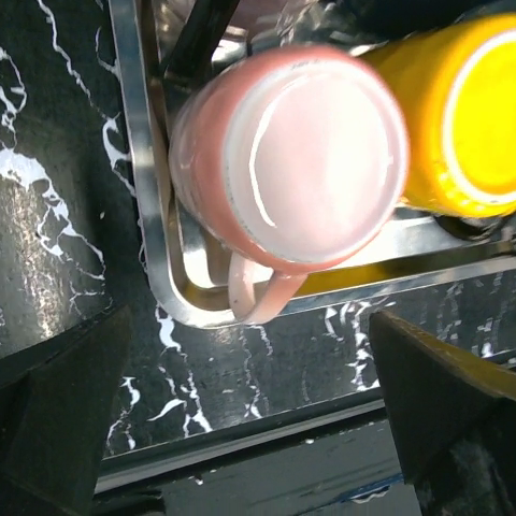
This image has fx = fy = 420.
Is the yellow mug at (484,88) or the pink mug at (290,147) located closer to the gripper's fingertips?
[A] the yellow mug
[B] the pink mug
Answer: B
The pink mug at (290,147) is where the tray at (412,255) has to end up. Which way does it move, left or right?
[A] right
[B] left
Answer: B
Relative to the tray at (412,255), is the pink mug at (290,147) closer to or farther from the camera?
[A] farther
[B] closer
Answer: B
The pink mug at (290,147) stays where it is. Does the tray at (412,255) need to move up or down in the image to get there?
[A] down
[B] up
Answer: B
